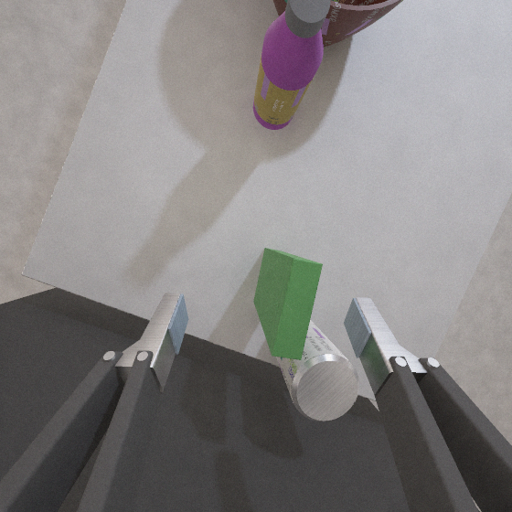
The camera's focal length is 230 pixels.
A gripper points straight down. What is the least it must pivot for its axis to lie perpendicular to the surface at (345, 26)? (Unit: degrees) 71°
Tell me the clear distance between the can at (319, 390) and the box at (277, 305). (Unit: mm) 24 millimeters
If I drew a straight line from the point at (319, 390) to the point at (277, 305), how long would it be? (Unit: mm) 95 millimeters
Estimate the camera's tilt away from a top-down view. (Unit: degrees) 8°
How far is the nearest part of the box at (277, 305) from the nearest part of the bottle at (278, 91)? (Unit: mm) 155 millimeters
